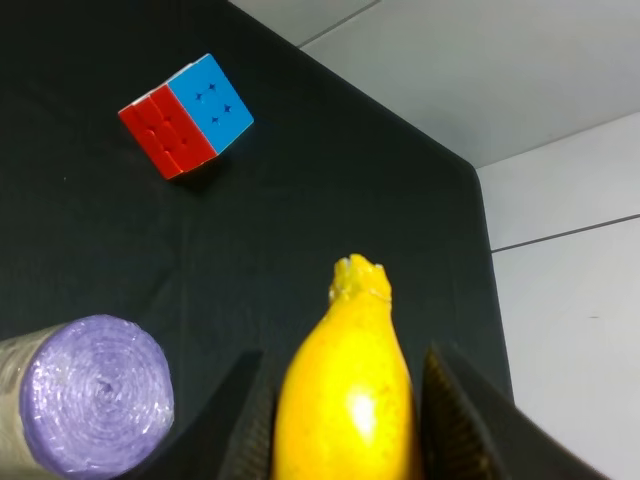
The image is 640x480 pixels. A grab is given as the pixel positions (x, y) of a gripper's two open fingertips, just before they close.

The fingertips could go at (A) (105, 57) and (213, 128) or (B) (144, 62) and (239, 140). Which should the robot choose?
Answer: B

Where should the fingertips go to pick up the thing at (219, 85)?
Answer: [[151, 70], [219, 165]]

